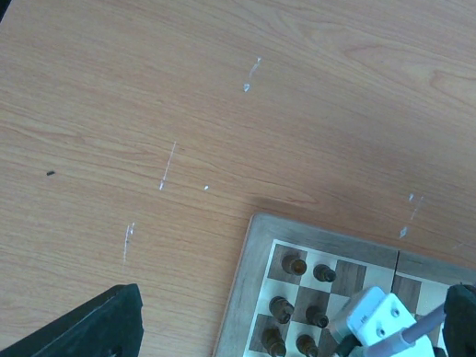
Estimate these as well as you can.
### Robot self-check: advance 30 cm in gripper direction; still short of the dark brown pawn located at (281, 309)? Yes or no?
no

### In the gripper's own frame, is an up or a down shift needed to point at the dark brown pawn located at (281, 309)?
down

